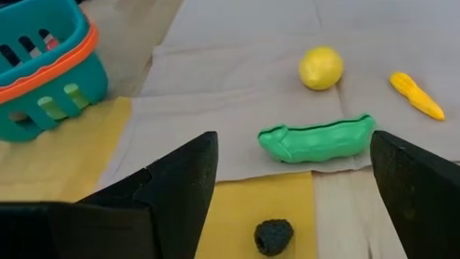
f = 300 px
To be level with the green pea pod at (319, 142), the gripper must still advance 11.3 centimeters.
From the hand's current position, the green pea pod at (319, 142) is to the right.
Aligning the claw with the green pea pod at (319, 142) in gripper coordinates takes 3.2 centimeters to the right and 6.0 centimeters down.
